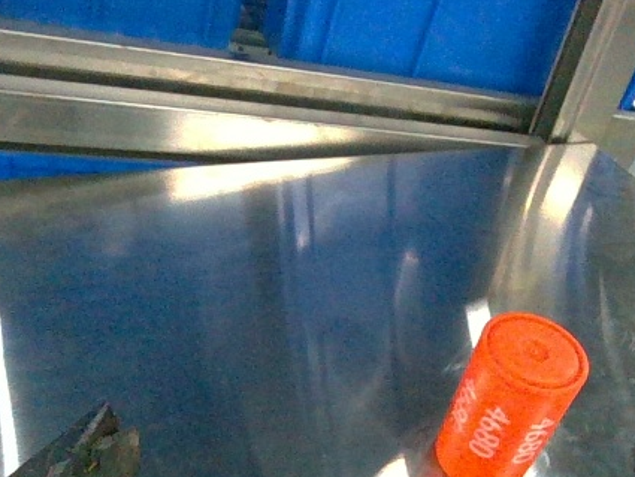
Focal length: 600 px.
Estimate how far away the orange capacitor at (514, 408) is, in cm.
25.7
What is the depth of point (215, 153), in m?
0.52
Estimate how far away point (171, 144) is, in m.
0.50
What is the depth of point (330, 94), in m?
0.56
